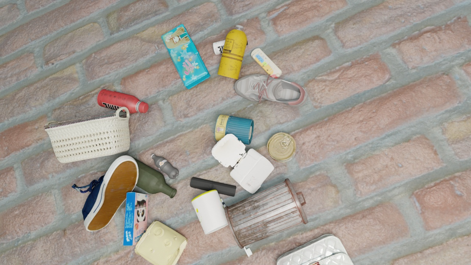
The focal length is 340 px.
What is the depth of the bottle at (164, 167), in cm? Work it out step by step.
Endpoints: (151, 154), (176, 176)
Physical size ≈ 10.7 cm
Size in the image = √((176 − 151)² + (176 − 154)²) = 33 px
Depth = focal length × physical size ÷ size in the image = 340 × 10.7 ÷ 33 = 110.2 cm
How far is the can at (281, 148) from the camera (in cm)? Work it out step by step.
Endpoints: (281, 132), (281, 162)
Physical size ≈ 9.0 cm
Size in the image = 162 − 132 = 30 px
Depth = focal length × physical size ÷ size in the image = 340 × 9.0 ÷ 30 = 102.0 cm
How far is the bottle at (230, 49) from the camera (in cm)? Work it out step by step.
Endpoints: (240, 25), (226, 77)
Physical size ≈ 17.0 cm
Size in the image = √((240 − 226)² + (77 − 25)²) = 54 px
Depth = focal length × physical size ÷ size in the image = 340 × 17.0 ÷ 54 = 107.0 cm
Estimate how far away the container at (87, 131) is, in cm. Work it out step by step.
Endpoints: (51, 146), (129, 128)
Physical size ≈ 25.3 cm
Size in the image = √((129 − 51)² + (146 − 128)²) = 80 px
Depth = focal length × physical size ÷ size in the image = 340 × 25.3 ÷ 80 = 107.5 cm
